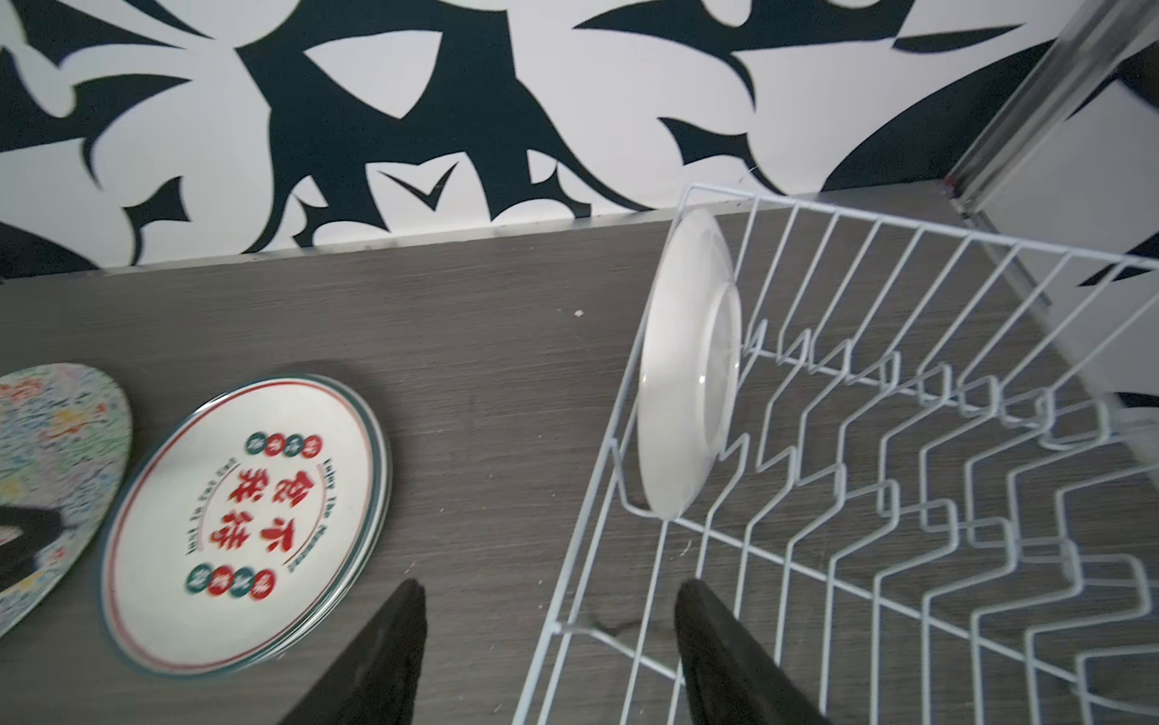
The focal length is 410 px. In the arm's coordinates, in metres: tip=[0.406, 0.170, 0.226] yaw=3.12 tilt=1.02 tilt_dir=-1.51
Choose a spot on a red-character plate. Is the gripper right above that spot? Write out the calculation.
Red-character plate: at (247, 524)
Going straight down, the gripper lands at: (591, 620)
Error right in the image ≈ -0.258 m
Error up in the image ≈ 0.061 m
Image right, in the arm's axes = (cos(yaw), sin(yaw)) = (cos(3.12), sin(3.12)) = (-1.000, 0.022)
Image up, in the arm's axes = (-sin(yaw), cos(yaw)) = (-0.022, -1.000)
Move = error right × image right + error up × image up = -0.258 × (-1.000, 0.022) + 0.061 × (-0.022, -1.000) = (0.257, -0.067) m
New position = tip + move = (0.406, 0.170) + (0.257, -0.067) = (0.663, 0.103) m
Length of the move = √(0.257² + (-0.067)²) = 0.266 m
Lined up (within 0.02 m)? 0.266 ≥ 0.02, so no
